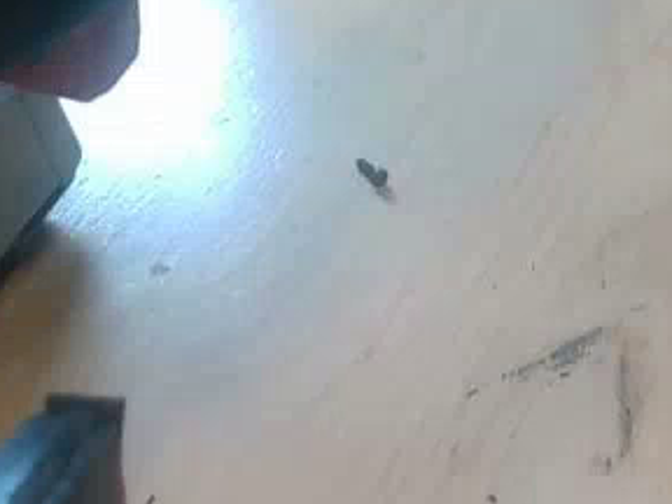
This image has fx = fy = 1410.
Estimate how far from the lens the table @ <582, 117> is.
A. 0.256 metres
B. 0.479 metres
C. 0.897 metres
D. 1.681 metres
B

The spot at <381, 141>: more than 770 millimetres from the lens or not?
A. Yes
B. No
B

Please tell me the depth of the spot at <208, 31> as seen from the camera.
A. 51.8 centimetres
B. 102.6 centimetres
A

